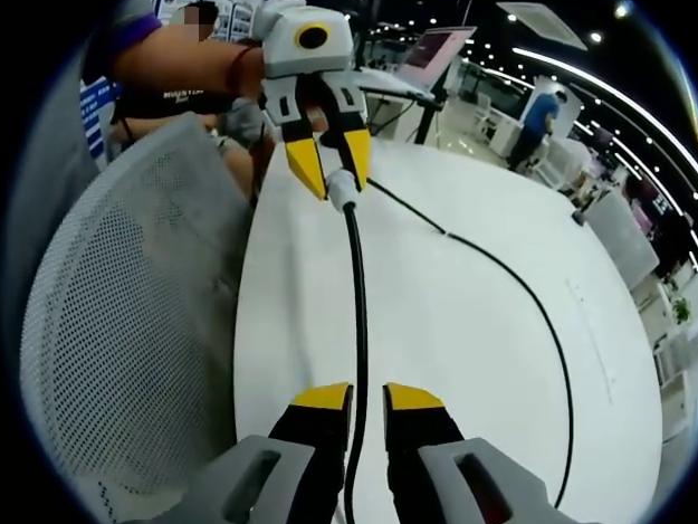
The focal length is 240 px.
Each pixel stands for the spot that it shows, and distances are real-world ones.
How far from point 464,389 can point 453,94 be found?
6.12 m

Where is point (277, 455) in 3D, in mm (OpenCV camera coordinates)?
(-20, 51, 45)

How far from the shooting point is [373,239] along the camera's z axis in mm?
311

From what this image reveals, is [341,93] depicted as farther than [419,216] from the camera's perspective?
No

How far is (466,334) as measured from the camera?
0.781ft

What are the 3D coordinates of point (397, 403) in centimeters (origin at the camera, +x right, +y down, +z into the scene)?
(1.8, 5.6, 8.0)

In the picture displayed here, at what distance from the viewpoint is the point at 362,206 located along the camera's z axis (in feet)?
1.16

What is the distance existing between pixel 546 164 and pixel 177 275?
3471 mm

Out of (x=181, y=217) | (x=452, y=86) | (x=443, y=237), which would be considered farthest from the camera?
(x=452, y=86)

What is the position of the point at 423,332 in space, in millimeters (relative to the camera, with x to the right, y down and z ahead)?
(79, 74, 234)

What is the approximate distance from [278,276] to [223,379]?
0.12 m

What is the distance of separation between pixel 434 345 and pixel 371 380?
79mm

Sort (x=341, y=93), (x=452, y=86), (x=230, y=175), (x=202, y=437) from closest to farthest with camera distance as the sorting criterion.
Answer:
(x=202, y=437) → (x=341, y=93) → (x=230, y=175) → (x=452, y=86)

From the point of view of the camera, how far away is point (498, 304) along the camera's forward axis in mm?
273

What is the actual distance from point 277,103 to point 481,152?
404.2 centimetres

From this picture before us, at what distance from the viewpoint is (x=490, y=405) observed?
0.18 meters

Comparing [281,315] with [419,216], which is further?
[419,216]

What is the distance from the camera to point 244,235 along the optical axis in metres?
0.30

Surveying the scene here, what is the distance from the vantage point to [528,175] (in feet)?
8.56

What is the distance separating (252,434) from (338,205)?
0.638 feet

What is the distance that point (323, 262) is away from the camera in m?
0.28

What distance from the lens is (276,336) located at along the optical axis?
0.688 ft
